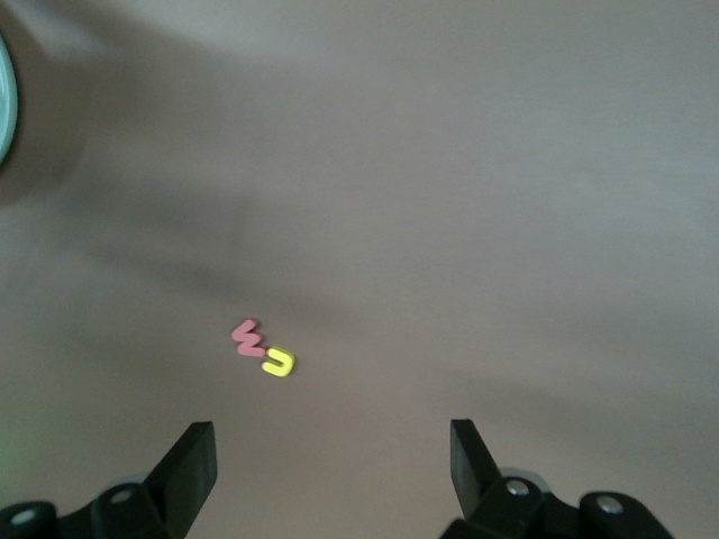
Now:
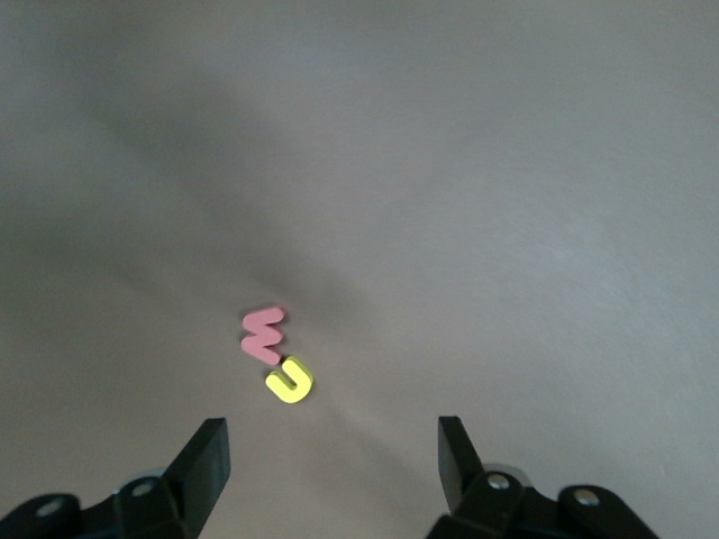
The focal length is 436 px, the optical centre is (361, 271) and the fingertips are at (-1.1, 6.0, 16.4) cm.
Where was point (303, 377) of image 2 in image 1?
[287, 358]
